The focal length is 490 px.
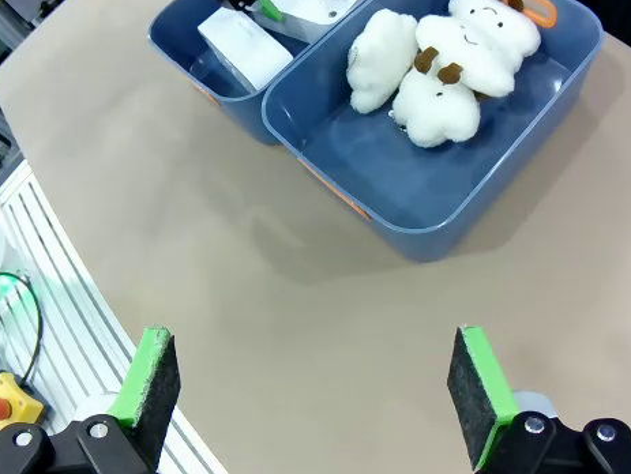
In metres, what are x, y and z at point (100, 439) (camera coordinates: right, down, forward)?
(-0.043, 0.041, 0.087)

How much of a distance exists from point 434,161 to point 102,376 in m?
0.520

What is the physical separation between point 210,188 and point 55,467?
441 millimetres

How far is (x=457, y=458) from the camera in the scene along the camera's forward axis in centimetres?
36.0

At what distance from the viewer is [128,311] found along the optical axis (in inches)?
19.02

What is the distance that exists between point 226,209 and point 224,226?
0.063 ft

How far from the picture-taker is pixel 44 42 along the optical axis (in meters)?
0.722

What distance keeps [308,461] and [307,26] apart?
1.399 ft

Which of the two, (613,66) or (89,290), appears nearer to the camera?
(613,66)

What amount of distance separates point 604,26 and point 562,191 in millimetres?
353

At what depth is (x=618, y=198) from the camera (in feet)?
1.297

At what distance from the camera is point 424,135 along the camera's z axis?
420 mm

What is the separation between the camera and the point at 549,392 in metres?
0.357

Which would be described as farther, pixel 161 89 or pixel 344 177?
pixel 161 89

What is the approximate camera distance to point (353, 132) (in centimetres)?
47.6

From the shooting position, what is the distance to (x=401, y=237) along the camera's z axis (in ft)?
1.158

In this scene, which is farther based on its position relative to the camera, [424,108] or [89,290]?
[89,290]

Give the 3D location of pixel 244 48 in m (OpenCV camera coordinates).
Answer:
(-0.069, -0.184, 0.456)

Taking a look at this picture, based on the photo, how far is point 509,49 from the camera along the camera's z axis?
0.421m

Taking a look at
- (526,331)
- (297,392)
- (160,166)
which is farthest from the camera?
(160,166)

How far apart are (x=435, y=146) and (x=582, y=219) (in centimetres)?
15.4

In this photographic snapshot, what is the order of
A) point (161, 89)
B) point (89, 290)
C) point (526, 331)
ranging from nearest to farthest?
point (526, 331)
point (161, 89)
point (89, 290)

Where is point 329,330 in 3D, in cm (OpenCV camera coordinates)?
(1.2, 8.1, 42.6)
